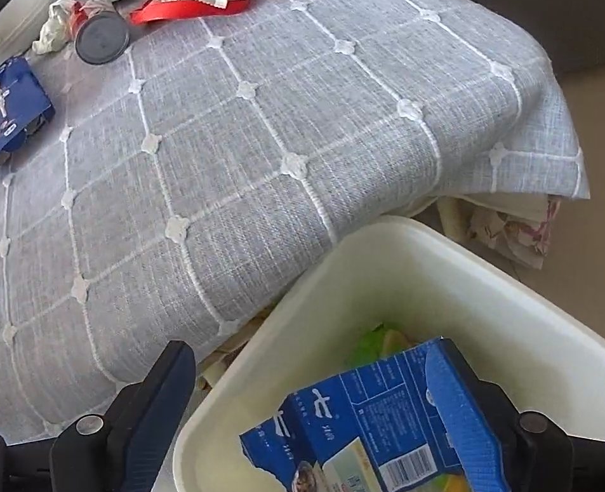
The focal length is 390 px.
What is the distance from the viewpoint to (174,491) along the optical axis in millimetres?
424

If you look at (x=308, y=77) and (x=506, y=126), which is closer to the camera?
(x=506, y=126)

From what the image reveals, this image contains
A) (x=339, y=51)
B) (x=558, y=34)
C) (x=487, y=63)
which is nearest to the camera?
(x=487, y=63)

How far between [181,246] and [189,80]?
13.4 centimetres

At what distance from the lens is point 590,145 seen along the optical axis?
50.8 cm

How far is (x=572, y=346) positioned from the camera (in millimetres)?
191

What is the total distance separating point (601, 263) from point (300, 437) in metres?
0.474

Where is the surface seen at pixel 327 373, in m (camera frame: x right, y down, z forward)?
(0.022, 0.110, 0.327)

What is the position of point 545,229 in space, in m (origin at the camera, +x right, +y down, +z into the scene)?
(0.272, -0.018, 0.379)

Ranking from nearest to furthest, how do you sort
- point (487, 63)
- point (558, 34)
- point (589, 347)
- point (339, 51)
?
point (589, 347)
point (487, 63)
point (339, 51)
point (558, 34)

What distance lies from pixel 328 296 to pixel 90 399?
0.160 meters

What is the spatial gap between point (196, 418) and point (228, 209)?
4.78 inches

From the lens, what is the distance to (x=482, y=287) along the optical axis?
21.8 centimetres

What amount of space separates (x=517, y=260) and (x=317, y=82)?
0.322 m

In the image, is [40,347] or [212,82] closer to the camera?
[40,347]

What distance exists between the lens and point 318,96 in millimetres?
221

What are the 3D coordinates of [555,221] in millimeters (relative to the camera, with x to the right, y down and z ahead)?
(358, -35, 472)

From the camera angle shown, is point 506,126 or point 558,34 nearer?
point 506,126

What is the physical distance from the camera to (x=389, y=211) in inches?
8.25

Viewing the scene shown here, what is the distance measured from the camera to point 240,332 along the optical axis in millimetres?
227

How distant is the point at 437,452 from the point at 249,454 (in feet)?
0.520

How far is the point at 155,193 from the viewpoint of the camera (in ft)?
0.709

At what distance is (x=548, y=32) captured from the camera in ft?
1.414
